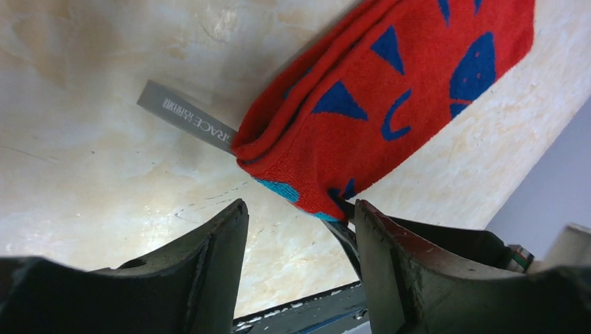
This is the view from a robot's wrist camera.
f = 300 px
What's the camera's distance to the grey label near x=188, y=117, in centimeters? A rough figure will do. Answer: 14 cm.
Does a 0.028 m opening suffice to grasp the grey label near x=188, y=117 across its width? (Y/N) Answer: Y.
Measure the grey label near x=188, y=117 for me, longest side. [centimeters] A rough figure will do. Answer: 5 cm.
